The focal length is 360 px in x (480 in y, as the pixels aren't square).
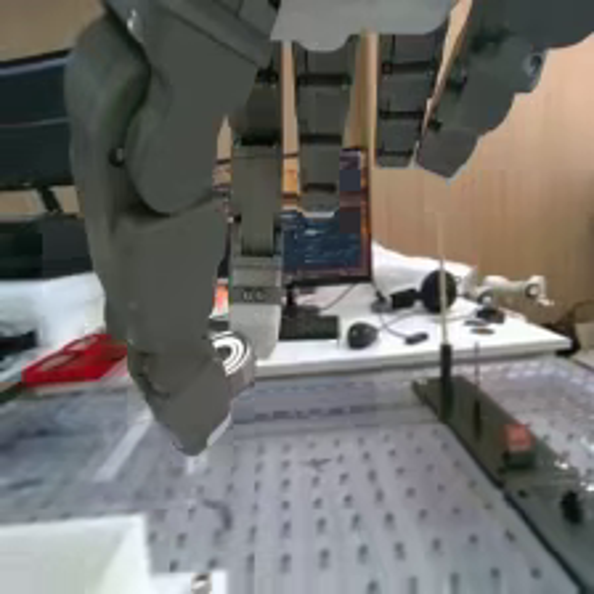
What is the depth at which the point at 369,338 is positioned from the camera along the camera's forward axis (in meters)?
0.861

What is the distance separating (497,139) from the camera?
107.08 inches

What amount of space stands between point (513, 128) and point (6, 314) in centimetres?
314.7

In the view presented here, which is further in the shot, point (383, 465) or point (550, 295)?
point (550, 295)

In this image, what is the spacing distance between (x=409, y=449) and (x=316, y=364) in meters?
0.460

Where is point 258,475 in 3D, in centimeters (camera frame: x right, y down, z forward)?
(-3.7, 11.8, 31.4)

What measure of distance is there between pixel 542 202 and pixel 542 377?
2.891m

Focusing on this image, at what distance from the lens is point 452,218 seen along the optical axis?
2.696 meters

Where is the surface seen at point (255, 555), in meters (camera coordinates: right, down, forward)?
(-0.029, 0.128, 0.237)

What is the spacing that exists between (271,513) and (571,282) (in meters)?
3.435

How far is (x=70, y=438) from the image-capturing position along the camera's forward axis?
0.393 meters

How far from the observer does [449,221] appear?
2694 mm

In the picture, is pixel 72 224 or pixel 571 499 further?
pixel 72 224

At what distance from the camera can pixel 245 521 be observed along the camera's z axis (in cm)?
26.6

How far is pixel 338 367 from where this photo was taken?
797mm

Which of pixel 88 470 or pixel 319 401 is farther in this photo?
pixel 319 401

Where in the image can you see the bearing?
[234,354]

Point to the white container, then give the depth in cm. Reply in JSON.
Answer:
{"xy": [72, 558], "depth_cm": 17.4}

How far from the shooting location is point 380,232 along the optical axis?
2618 millimetres
